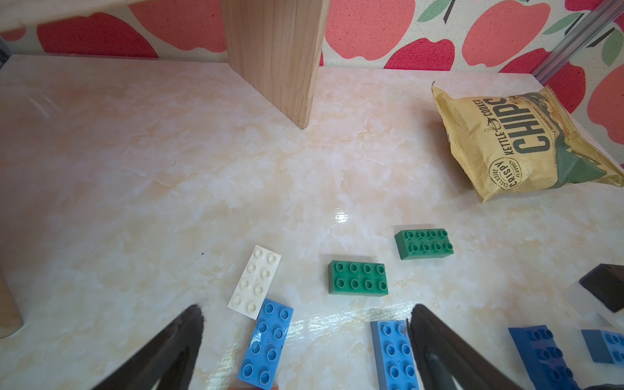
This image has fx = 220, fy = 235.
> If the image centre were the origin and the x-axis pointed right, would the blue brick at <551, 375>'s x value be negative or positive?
positive
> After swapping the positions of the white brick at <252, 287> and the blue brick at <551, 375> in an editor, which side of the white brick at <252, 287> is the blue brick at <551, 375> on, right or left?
left
